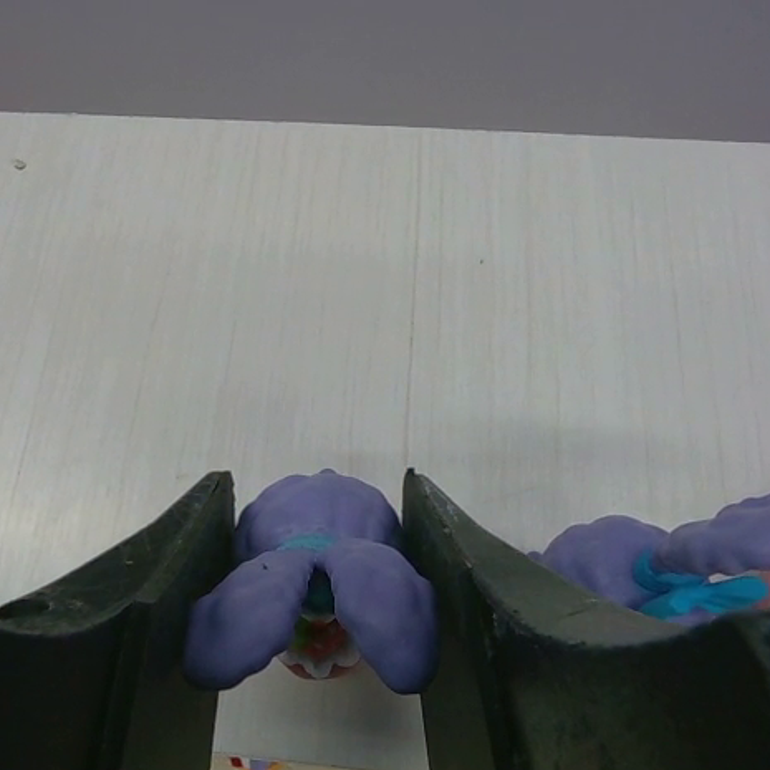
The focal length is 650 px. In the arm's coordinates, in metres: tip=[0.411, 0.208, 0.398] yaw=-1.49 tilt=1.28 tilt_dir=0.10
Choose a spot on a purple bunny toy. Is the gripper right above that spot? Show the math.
Purple bunny toy: at (312, 572)
Going straight down, the gripper lands at: (327, 519)
Offset right in the picture ≈ 0.002 m
Offset up in the picture ≈ -0.026 m
Picture right, in the arm's axes = (cos(yaw), sin(yaw)) = (cos(-1.49), sin(-1.49)) = (0.081, -0.997)
Picture up, in the arm's axes = (-sin(yaw), cos(yaw)) = (0.997, 0.081)
Move = offset right × picture right + offset up × picture up = 0.002 × (0.081, -0.997) + (-0.026) × (0.997, 0.081) = (-0.026, -0.004) m
New position = tip + move = (0.411, 0.208) + (-0.026, -0.004) = (0.385, 0.204) m
Length of the move = √((-0.026)² + (-0.004)²) = 0.026 m
Lined up (within 0.02 m)? 0.026 ≥ 0.02, so no
